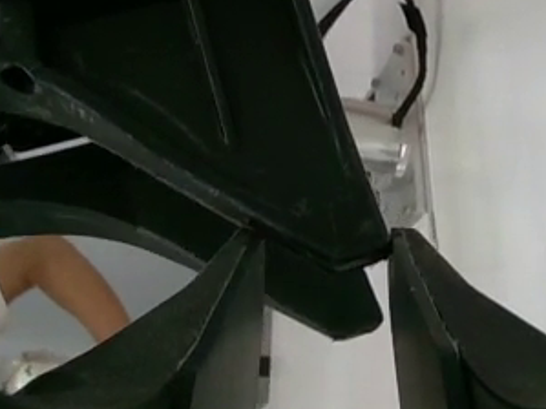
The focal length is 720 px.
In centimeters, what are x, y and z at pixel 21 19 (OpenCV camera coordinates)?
(-5.4, -4.0, 15.6)

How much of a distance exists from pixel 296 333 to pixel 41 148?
764mm

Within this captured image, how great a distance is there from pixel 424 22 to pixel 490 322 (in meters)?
0.57

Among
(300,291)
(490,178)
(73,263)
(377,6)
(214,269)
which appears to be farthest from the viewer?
(73,263)

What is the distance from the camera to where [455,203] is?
22.09 inches

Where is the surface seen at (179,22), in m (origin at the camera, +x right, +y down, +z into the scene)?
(-0.021, -0.042, 0.163)

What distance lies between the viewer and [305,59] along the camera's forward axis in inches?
6.20

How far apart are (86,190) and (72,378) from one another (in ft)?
0.42

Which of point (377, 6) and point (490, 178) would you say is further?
point (377, 6)

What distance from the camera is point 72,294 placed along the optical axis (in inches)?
42.71

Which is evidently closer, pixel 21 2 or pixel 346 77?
pixel 21 2

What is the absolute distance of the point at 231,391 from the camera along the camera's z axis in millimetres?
90

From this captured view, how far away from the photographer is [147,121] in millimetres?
153

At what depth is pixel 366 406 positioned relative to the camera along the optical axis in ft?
2.22

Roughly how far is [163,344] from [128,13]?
10.0cm

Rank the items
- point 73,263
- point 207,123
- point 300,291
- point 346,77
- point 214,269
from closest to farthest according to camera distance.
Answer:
point 214,269 → point 207,123 → point 300,291 → point 346,77 → point 73,263

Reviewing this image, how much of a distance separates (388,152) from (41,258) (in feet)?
2.18

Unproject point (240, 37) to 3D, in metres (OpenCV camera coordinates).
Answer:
(-0.007, -0.038, 0.161)

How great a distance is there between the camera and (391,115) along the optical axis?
66.6 cm

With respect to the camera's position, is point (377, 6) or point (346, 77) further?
point (346, 77)

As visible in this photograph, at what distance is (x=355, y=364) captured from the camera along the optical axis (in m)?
0.72

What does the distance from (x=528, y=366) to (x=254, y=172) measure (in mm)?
81

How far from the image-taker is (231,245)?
131mm
